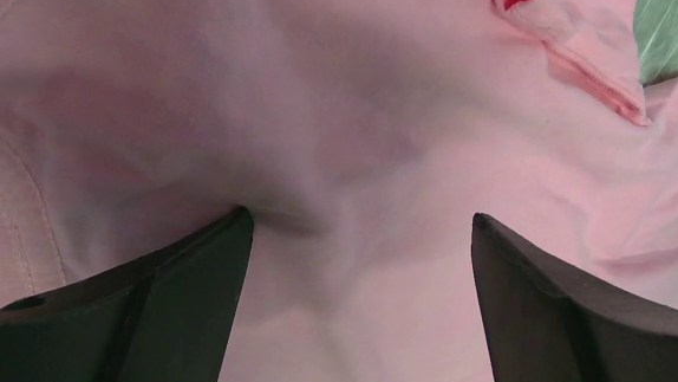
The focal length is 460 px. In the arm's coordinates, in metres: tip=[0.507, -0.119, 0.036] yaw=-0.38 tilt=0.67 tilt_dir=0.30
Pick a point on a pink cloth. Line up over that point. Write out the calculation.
Pink cloth: pixel (292, 50)
Spot straight below the gripper: (334, 197)
Gap right in the picture ~ -0.011 m
Gap up in the picture ~ 0.053 m
Picture right, in the arm's axes = (cos(yaw), sin(yaw)) = (cos(-0.38), sin(-0.38)) = (0.929, -0.371)
Picture up, in the arm's axes = (-sin(yaw), cos(yaw)) = (0.371, 0.929)
Move = gap right * picture right + gap up * picture up = -0.011 * (0.929, -0.371) + 0.053 * (0.371, 0.929) = (0.009, 0.053) m
Goal = tip + move = (0.507, -0.119) + (0.009, 0.053) = (0.516, -0.066) m
Distance to move = sqrt(0.009**2 + 0.053**2) = 0.054 m
Lined up already (within 0.02 m)? 0.054 >= 0.02, so no
